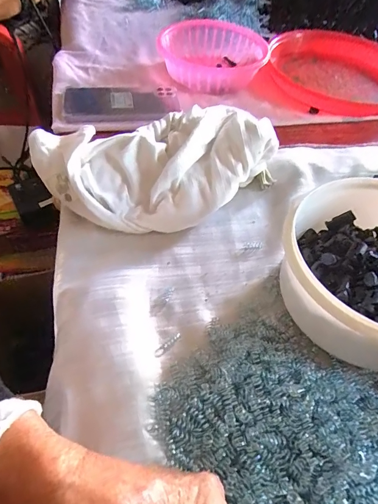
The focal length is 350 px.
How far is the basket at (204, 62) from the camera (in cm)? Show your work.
Opposite edges: (158, 52), (269, 52)
Real size ~ 18.0 cm
Apparent size = 269 - 158 = 111 px
Depth = focal length * real size / apparent size = 350 * 18.0 / 111 = 56.8 cm
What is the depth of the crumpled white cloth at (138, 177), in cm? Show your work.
Opposite edges: (40, 178), (279, 144)
Real size ~ 26.6 cm
Apparent size = sqrt((279 - 40)**2 + (178 - 144)**2) = 241 px
Depth = focal length * real size / apparent size = 350 * 26.6 / 241 = 38.6 cm
